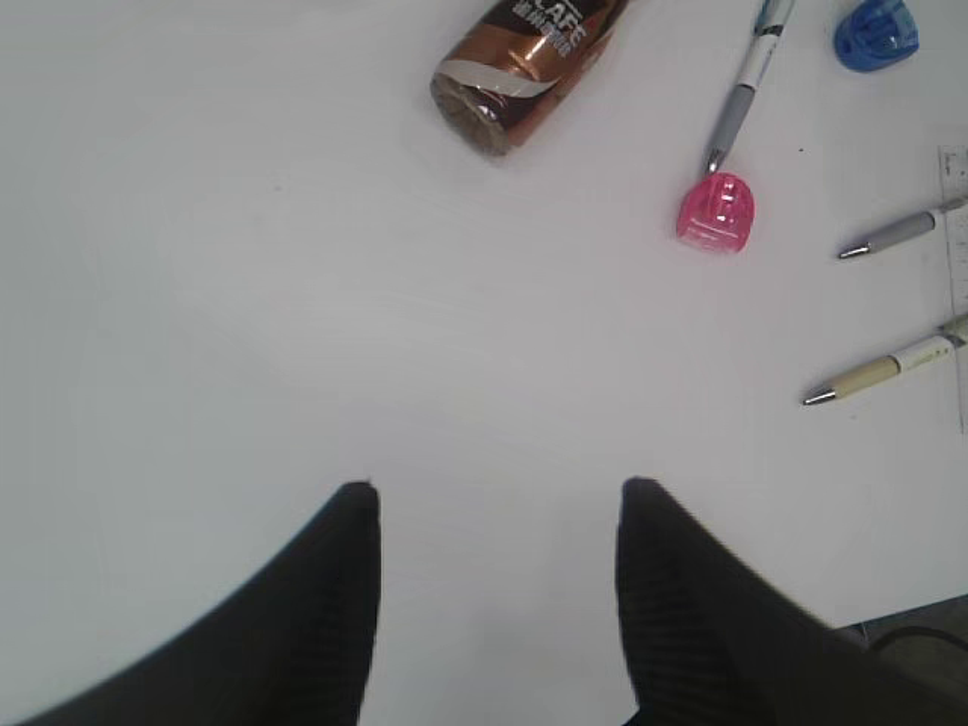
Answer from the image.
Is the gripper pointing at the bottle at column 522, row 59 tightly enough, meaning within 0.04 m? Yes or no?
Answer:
No.
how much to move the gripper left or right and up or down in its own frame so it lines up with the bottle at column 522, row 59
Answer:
Right: 0.014 m, up: 0.069 m.
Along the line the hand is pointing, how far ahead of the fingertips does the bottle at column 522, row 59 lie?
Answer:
0.280 m.
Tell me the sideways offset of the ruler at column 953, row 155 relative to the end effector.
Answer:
Right: 0.262 m.
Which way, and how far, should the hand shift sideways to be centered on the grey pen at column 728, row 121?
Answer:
Right: 0.130 m.
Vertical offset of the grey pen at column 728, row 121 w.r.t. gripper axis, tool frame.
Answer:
Up: 0.036 m.
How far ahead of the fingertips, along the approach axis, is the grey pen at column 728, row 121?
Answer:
0.327 m.
